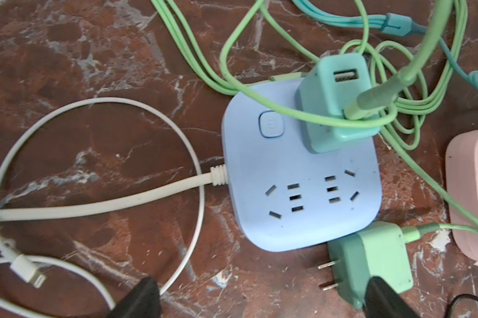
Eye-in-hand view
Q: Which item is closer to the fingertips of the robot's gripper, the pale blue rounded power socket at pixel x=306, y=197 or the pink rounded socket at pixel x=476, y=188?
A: the pale blue rounded power socket
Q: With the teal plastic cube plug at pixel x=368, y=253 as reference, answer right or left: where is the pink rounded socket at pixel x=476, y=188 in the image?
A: right
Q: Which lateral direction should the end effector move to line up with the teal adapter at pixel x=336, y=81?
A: right
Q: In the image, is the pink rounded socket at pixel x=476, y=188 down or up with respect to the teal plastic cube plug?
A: up
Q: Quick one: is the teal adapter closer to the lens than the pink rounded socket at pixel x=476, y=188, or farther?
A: closer
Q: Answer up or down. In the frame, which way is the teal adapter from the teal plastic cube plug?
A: up
